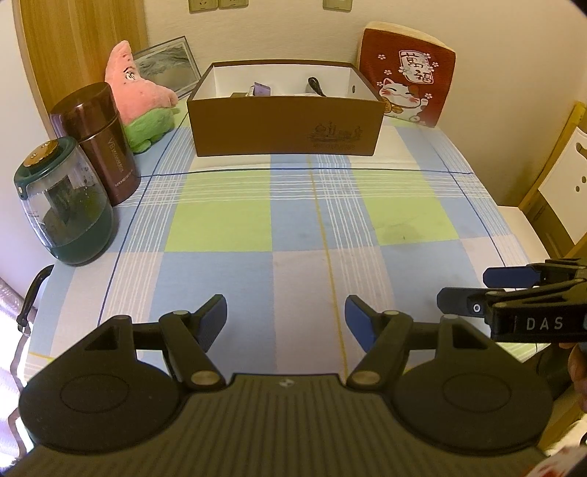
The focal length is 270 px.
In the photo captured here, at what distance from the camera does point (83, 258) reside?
305mm

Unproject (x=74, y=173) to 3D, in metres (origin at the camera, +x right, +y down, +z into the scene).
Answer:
(-0.257, -0.073, 0.253)

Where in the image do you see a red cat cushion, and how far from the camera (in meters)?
(407,73), 0.521 meters

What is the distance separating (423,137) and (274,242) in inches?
18.49

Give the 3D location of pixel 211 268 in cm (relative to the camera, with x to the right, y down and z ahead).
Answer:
(-9.3, 4.4, 33.3)

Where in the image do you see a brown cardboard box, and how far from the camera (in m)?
[286, 125], 0.444 m

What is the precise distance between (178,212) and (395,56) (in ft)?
1.880

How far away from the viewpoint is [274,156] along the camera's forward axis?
492mm

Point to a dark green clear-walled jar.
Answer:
(66,213)

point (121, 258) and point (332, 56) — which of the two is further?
point (332, 56)

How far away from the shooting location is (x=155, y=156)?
49.3cm

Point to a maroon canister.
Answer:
(97, 141)

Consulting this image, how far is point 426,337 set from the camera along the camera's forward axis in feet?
0.268

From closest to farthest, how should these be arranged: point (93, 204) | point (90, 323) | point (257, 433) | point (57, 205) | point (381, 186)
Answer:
point (257, 433), point (57, 205), point (90, 323), point (93, 204), point (381, 186)

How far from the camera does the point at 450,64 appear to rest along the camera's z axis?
46.1 centimetres

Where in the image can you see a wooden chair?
[561, 176]

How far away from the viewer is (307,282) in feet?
1.065

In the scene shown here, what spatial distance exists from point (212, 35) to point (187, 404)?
86.3 centimetres

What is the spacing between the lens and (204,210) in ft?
1.314

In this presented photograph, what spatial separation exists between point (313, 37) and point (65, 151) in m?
0.724

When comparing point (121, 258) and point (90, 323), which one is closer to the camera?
point (90, 323)

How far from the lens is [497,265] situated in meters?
0.337

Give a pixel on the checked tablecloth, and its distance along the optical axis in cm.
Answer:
(294, 228), 38.1 cm
